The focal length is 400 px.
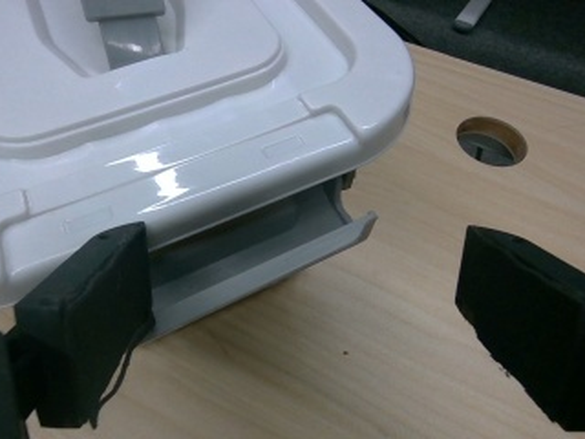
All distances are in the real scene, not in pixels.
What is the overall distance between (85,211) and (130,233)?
0.046 feet

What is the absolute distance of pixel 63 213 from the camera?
8.0 centimetres

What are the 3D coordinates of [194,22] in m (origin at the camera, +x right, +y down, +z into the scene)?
(-0.036, -0.073, 0.144)

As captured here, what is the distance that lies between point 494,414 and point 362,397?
6.4 cm

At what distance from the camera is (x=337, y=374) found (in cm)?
20.3

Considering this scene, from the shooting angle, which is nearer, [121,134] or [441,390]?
[121,134]

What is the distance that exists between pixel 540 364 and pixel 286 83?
0.311 ft

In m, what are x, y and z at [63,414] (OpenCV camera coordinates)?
(-0.036, 0.030, 0.059)

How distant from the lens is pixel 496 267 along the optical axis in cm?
8.3

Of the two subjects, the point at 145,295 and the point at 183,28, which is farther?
the point at 183,28

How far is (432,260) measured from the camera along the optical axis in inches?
9.51

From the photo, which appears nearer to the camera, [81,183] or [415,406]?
[81,183]

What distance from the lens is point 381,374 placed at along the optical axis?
20.4 cm

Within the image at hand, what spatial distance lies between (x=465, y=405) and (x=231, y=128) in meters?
0.182

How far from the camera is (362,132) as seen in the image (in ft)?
0.315

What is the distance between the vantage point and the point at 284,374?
20.1 centimetres

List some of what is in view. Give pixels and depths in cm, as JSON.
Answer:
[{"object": "white lid", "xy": [112, 138], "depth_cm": 11.8}]

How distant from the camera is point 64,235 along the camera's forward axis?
77 millimetres
